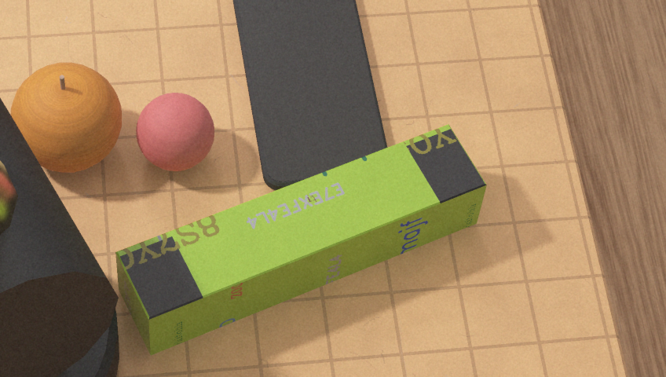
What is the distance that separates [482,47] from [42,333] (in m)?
0.358

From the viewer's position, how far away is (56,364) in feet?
2.669

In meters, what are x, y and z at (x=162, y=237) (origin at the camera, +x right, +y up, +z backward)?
(-0.087, -0.025, -0.893)

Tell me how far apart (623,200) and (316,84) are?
988 millimetres

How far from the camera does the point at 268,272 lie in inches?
34.95

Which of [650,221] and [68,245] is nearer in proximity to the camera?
[68,245]

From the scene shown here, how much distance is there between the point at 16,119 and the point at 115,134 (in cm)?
5.3

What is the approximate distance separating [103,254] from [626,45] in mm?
1212

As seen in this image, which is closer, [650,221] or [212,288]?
[212,288]

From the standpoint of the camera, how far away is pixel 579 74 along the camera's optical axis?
2.008m

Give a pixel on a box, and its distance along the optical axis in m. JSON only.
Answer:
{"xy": [298, 238], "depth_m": 0.898}

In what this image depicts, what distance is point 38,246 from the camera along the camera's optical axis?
0.753 m

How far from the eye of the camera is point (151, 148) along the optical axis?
36.88 inches

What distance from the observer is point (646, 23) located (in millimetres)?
2054

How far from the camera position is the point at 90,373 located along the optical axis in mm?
858

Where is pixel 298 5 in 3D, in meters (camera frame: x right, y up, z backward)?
(-0.020, 0.107, -1.020)

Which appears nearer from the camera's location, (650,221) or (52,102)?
(52,102)

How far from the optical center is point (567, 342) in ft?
3.030
